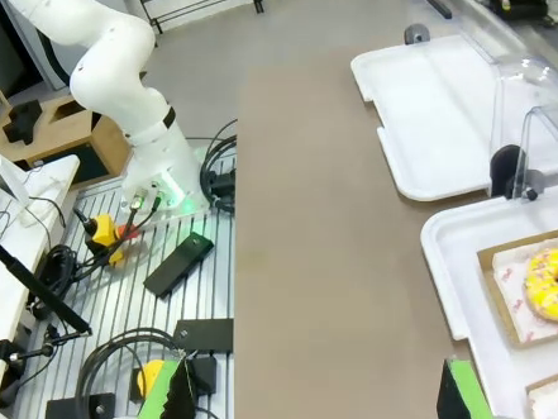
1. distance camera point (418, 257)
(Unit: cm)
55.9
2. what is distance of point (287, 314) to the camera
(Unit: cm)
55.8
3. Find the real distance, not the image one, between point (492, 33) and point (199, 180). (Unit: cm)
67.7
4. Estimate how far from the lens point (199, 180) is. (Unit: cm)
100.4
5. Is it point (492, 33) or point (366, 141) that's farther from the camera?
point (366, 141)
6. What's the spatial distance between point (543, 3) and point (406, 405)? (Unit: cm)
313.4
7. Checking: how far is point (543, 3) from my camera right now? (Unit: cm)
253.8
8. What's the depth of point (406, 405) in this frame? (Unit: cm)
43.3
